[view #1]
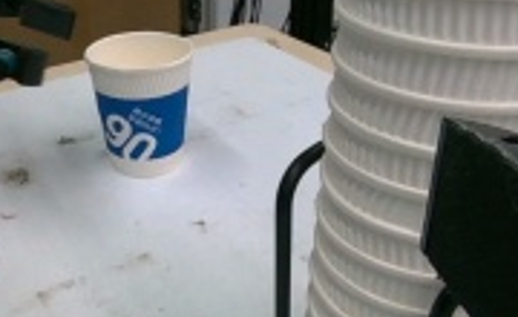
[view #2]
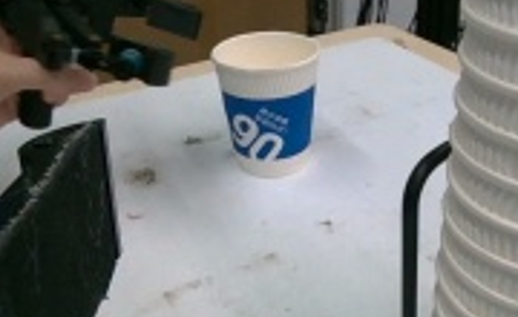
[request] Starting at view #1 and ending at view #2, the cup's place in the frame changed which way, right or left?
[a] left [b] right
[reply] b
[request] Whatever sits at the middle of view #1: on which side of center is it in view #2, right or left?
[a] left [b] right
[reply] b
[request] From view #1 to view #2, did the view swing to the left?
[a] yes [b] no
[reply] a
